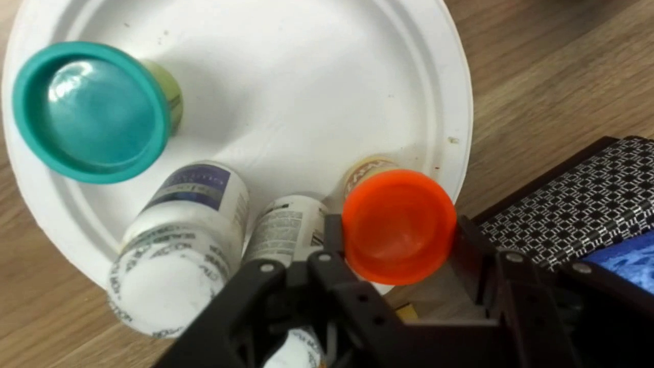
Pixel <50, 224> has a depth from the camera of 18.4 centimeters.
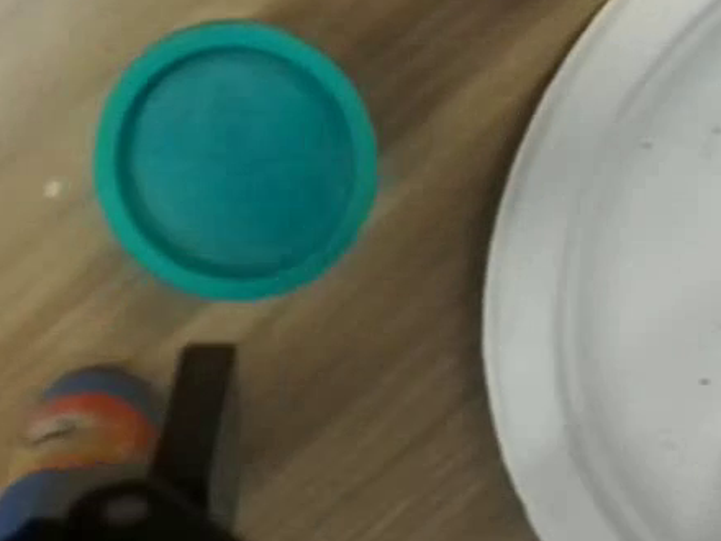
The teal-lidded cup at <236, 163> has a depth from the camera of 21.6 centimeters.
